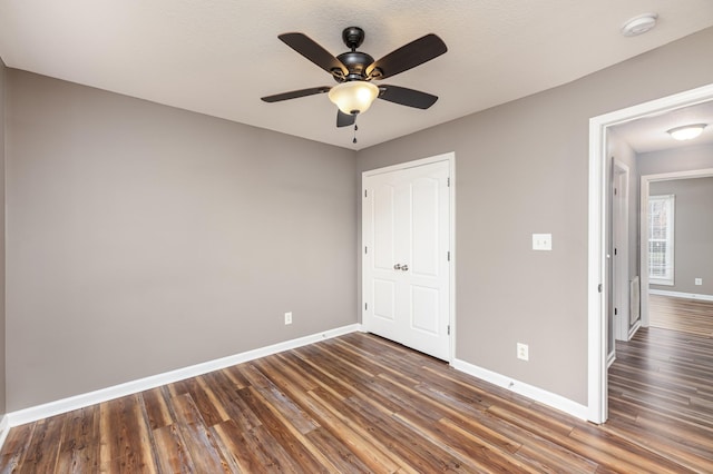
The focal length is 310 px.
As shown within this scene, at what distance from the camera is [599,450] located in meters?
1.91

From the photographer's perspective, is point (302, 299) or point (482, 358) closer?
point (482, 358)

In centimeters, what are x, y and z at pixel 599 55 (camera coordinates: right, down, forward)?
(156, -116, 199)

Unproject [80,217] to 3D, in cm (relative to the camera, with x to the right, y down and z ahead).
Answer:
(-214, -15, 241)

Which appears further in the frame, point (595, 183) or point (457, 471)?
point (595, 183)

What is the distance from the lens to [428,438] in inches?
80.0

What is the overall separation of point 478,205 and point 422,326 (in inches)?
57.6

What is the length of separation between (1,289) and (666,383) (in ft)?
17.1

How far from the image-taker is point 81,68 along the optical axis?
7.12 feet

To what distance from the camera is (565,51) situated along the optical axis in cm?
195

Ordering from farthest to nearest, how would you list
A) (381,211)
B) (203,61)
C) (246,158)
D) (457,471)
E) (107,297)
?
(381,211) → (246,158) → (107,297) → (203,61) → (457,471)

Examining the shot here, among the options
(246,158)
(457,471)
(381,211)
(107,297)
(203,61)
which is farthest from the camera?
(381,211)

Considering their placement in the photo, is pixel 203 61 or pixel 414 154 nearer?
pixel 203 61

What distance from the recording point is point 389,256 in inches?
152

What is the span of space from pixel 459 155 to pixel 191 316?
301 centimetres

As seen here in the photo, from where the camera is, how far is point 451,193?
10.3 ft

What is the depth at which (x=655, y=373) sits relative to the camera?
114 inches

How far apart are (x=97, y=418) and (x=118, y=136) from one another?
7.16 feet

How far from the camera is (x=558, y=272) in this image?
2.41 meters

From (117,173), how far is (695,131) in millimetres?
5366

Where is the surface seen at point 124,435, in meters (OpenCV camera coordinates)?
(-1.55, 1.33, 2.08)

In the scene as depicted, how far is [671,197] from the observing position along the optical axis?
606 cm

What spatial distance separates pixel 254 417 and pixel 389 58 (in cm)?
250
